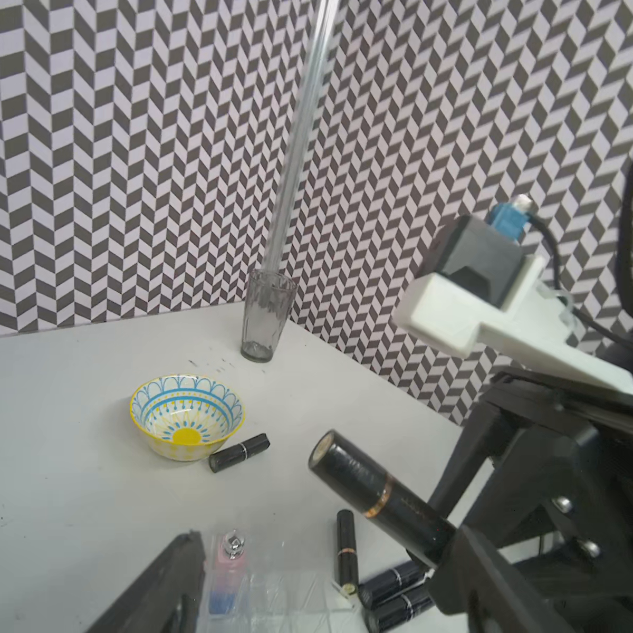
Measured horizontally, which is nearer the left border of the photo: the held lipstick @ (x=375, y=494) or the blue-pink lipstick @ (x=230, y=570)? the blue-pink lipstick
If a fog effect that thickens with distance were added to this image, which of the blue-pink lipstick @ (x=230, y=570) or the held lipstick @ (x=375, y=494) would stay more clearly visible? the held lipstick
If this photo were flipped horizontally, left to right, would the held lipstick @ (x=375, y=494) be on the right or left side of the blue-pink lipstick @ (x=230, y=570)? left
